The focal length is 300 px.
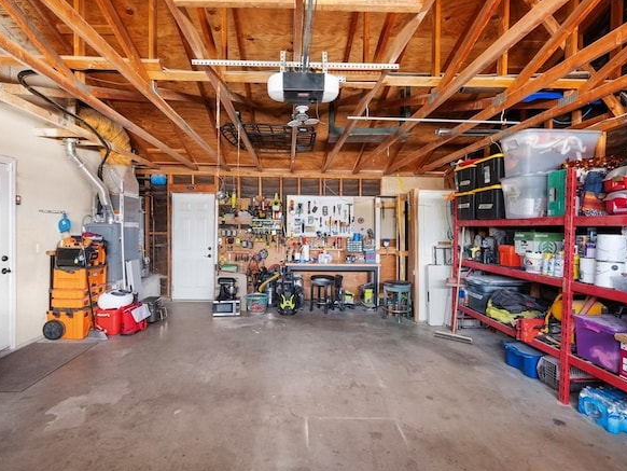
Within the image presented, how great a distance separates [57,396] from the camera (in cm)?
268

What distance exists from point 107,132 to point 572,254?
5.81m

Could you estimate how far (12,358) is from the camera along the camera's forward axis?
133 inches

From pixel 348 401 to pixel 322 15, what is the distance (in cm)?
389

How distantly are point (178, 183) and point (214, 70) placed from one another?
4.23 meters

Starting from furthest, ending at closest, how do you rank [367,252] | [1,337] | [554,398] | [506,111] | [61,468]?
1. [367,252]
2. [506,111]
3. [1,337]
4. [554,398]
5. [61,468]

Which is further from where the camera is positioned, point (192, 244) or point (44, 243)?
point (192, 244)

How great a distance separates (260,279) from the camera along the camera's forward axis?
5.96 m

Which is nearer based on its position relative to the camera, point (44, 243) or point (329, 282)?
point (44, 243)

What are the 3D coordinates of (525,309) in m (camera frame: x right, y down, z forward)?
(2.40, 0.84, 3.56)

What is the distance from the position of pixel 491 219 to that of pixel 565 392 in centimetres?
182

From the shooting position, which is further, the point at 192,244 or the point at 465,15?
the point at 192,244

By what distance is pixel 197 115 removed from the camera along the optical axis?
502 cm

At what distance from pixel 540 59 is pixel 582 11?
476 mm

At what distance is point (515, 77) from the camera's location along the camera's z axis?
298cm

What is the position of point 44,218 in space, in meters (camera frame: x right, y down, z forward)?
(-3.65, -0.24, 4.01)

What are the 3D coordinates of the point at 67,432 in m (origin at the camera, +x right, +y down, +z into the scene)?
(-1.82, 1.45, 2.21)

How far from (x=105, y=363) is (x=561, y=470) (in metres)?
4.14

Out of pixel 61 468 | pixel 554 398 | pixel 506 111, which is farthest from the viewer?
pixel 506 111

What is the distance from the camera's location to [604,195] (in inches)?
100.0

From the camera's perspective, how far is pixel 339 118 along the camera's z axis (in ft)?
16.5

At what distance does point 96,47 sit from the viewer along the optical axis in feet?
6.93

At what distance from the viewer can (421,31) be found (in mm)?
3549
